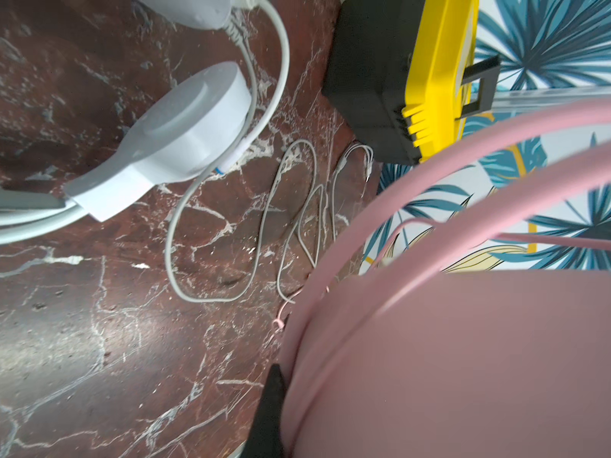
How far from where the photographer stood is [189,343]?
11.10 inches

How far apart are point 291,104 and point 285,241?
18.7cm

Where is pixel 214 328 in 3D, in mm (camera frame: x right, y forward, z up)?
(-113, 311, -115)

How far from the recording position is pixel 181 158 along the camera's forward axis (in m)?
0.142

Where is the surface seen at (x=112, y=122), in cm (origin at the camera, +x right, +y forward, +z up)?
(-14.2, 17.9, 7.3)

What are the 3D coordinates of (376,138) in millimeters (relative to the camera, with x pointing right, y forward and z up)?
(139, 521, 168)

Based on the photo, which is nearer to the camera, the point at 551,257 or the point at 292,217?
the point at 292,217

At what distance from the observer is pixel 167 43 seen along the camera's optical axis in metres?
0.201

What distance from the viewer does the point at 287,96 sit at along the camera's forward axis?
1.123 feet

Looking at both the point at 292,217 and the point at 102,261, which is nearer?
the point at 102,261

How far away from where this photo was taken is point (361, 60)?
37.0 centimetres

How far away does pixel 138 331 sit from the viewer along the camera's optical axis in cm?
22.8

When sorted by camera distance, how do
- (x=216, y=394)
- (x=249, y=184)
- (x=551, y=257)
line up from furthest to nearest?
1. (x=551, y=257)
2. (x=216, y=394)
3. (x=249, y=184)

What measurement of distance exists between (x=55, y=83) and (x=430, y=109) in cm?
38.4

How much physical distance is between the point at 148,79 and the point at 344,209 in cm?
44.7

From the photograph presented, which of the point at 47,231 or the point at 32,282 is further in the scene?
the point at 32,282

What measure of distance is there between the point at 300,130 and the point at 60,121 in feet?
0.922

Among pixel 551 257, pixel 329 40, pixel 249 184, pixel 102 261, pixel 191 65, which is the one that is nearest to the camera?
pixel 102 261

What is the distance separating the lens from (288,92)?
0.342m

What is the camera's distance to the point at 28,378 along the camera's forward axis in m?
0.167

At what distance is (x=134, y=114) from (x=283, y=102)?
0.638ft

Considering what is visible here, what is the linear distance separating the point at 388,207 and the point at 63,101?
21.0 centimetres

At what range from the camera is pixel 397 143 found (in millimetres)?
515
